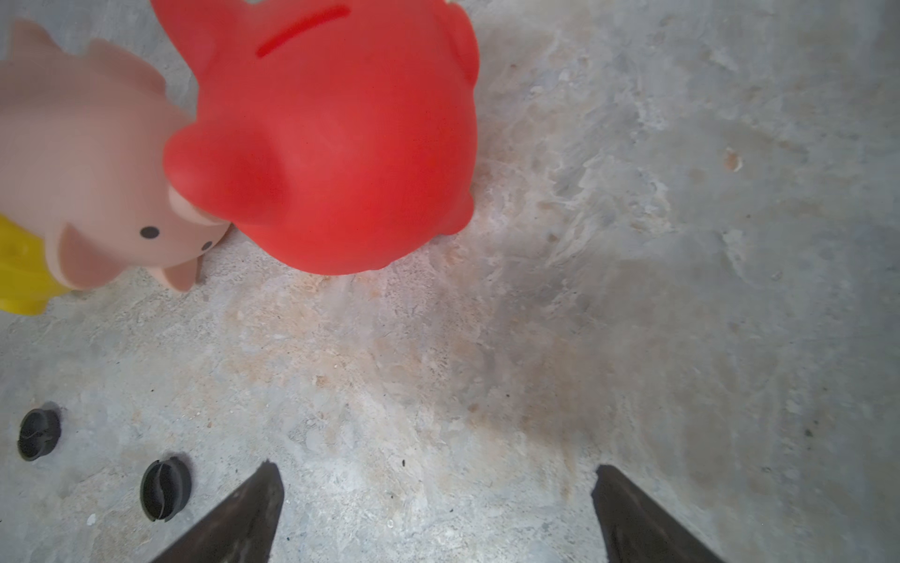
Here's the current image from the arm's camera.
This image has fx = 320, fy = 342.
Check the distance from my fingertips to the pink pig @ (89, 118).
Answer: 20.4 cm
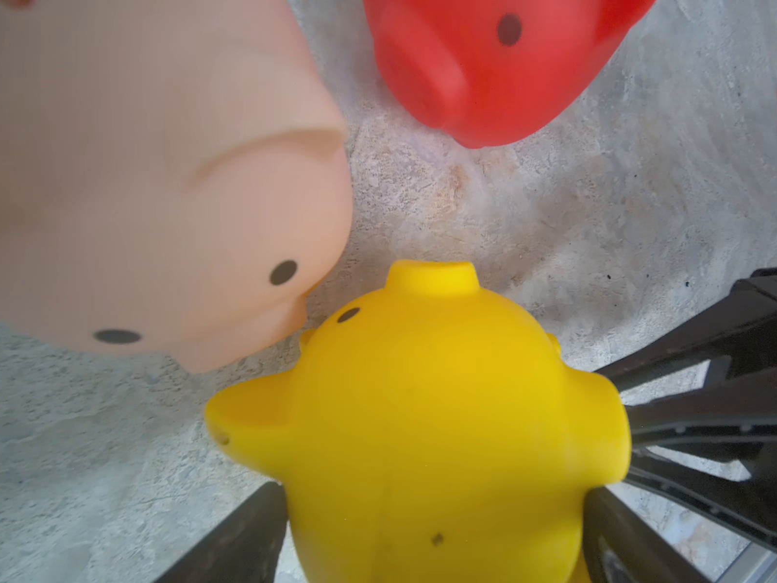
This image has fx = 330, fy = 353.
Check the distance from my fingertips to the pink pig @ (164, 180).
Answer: 9.4 cm
